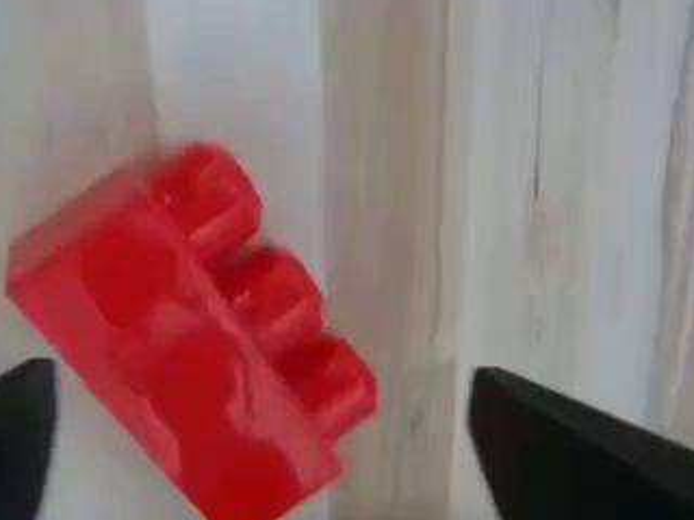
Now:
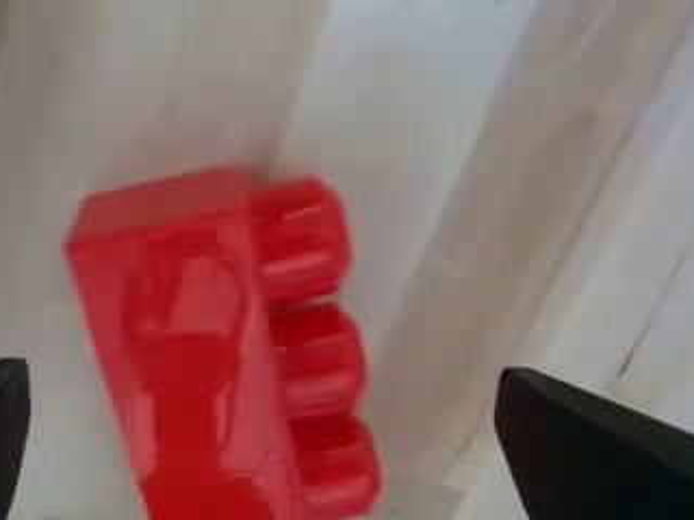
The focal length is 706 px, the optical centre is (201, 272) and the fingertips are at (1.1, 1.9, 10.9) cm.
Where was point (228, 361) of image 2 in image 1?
[196, 332]
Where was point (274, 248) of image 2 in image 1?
[190, 216]
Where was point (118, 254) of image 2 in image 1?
[55, 279]
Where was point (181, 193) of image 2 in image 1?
[90, 201]
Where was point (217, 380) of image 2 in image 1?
[195, 352]
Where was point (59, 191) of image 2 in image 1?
out of view
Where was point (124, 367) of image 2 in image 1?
[109, 378]
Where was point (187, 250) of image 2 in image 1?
[114, 249]
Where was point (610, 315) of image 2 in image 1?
[503, 153]
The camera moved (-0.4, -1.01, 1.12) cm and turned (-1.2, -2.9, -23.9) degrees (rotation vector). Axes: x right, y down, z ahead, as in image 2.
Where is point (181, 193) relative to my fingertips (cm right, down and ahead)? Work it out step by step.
Same point in image 1: (90, 201)
Lens distortion: small
Without the rotation = (90, 201) rotated by (1.2, 2.9, 23.9) degrees = (166, 155)
Disparity in y = 155 - 193 = -38 px
Pixels from centre = 155 - 272 = -117 px
Depth = (focal length · move down - pixels from centre · move ahead) / disparity = (706 · (-1.01) - (-117) · 1.12) / (-38) = (-713.06 - (-131.04)) / (-38) = -582.02 / (-38) = 15.3 cm
Right of the camera = (x - centre x) · depth / focal length = (181 - 201) · 15.3 / 706 = -0.4 cm
Down from the camera = (y - centre y) · depth / focal length = (193 - 272) · 15.3 / 706 = -1.7 cm
Offset = (right, down, depth) - fingertips = (-0.4, -1.7, 15.3) - (1.1, 1.9, 10.9) = (-1.5, -3.6, 4.4) cm
Would the fingertips close on that exact spot? no
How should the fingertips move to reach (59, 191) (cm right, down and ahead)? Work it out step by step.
Same point in image 1: out of view, so can't triangulate
Depth ≈ 16.9 cm
Right of the camera = (x - centre x) · depth / focal length = (59 - 201) · 16.9 / 706 = -3.4 cm
Down from the camera = (y - centre y) · depth / focal length = (191 - 272) · 16.9 / 706 = -1.9 cm
Offset = (right, down, depth) - fingertips = (-3.4, -1.9, 16.9) - (1.1, 1.9, 10.9) = (-4.5, -3.8, 6.0) cm
Would the fingertips close on that exact spot? no
